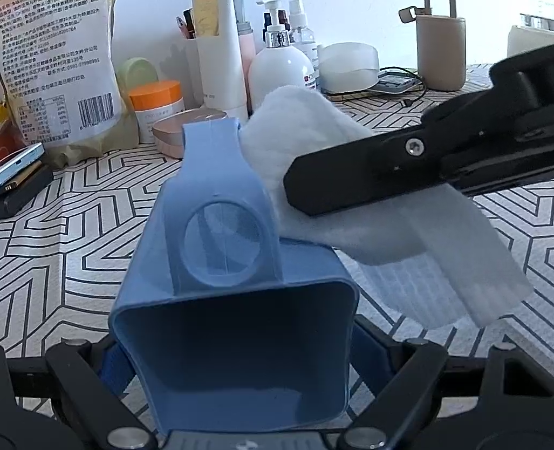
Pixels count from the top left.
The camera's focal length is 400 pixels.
the table at (51,239) camera range: 27 cm
closer to viewer the point at (156,31) vs the point at (129,114): The point at (129,114)
extra depth of the point at (185,115) over the point at (189,200): 32 cm
camera depth of the point at (137,67): 46 cm
the point at (25,34) camera distance: 34 cm
the table at (51,239) to the point at (156,31) straight line: 35 cm
the point at (93,247) depth from viewpoint: 26 cm
